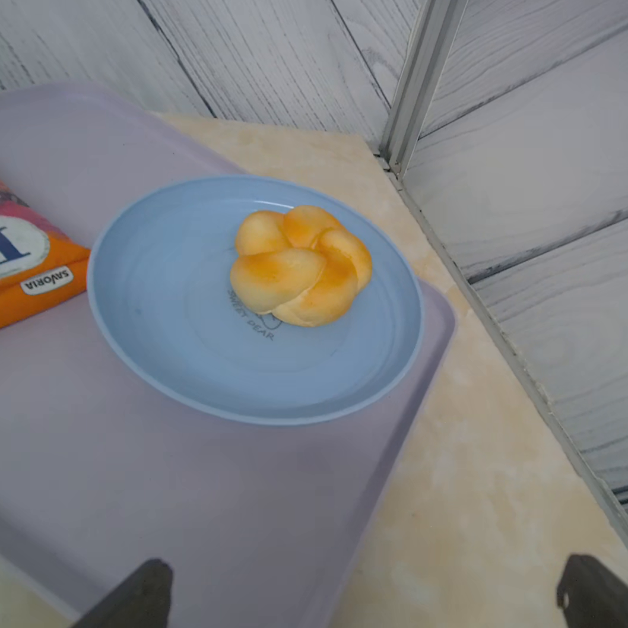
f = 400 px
<question>Which way should the lilac tray near x=89, y=475 slide to get farther from the centre of the photo, left or right?</question>
<answer>left</answer>
<question>Gust hitting the lilac tray near x=89, y=475 on its outward-facing side: would it move right or left in the photo?</question>
<answer>right</answer>
